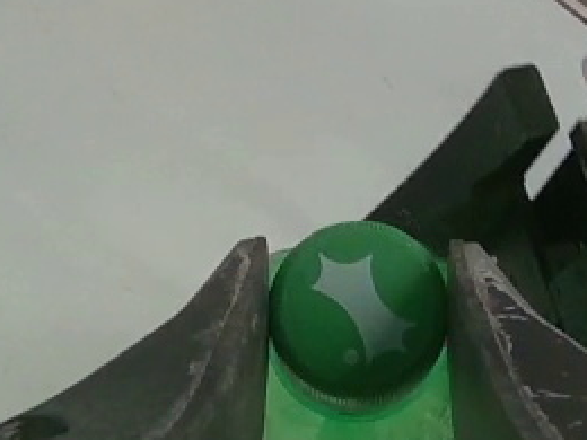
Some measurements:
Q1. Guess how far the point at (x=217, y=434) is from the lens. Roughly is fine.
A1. Somewhere near 10 cm.

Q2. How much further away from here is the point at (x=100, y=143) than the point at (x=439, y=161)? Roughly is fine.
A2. It's 26 cm deeper.

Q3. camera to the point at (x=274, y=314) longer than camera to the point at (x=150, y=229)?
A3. No

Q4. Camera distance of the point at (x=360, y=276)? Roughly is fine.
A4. Looks like 15 cm.

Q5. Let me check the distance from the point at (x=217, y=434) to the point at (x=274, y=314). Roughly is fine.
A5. 5 cm or so.

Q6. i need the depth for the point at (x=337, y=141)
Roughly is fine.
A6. The depth is 55 cm.

